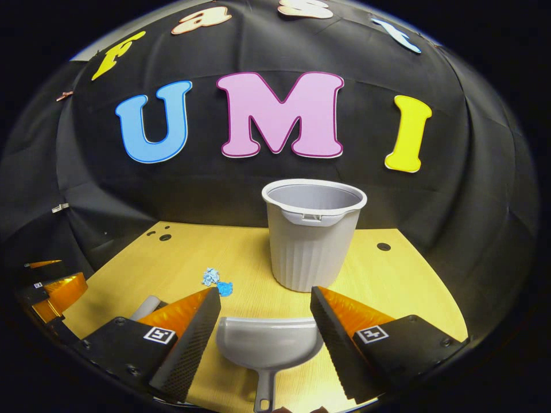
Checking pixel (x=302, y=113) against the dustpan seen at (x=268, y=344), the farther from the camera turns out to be pixel (x=302, y=113).
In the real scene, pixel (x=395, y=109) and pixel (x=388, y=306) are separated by 0.590 m, point to point.
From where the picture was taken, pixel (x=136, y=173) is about 0.548 m away.
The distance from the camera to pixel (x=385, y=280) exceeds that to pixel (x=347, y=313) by 0.279 m.
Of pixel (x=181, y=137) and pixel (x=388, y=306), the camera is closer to pixel (x=388, y=306).
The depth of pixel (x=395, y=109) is 0.386 m.
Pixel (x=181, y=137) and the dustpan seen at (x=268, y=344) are 0.642 m apart.
